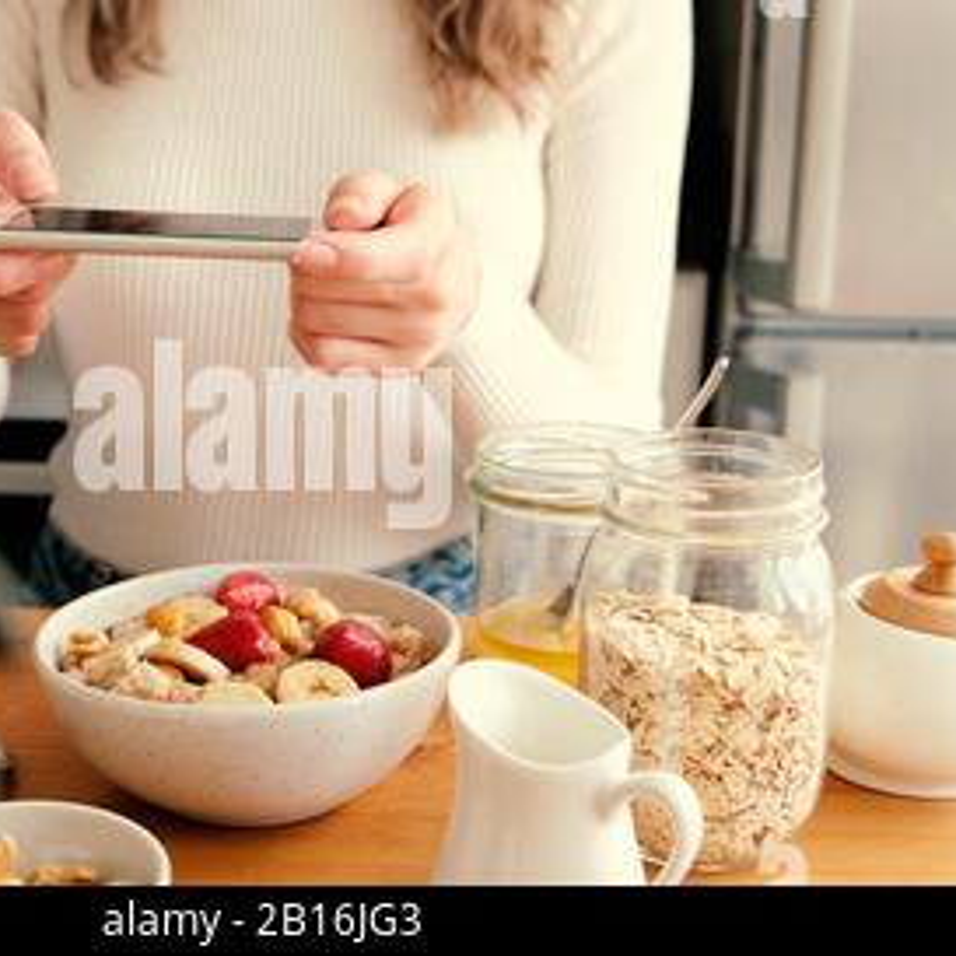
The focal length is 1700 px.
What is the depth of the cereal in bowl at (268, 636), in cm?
69.2
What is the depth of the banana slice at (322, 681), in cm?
65.5
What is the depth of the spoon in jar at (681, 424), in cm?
82.0
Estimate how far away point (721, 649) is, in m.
0.681
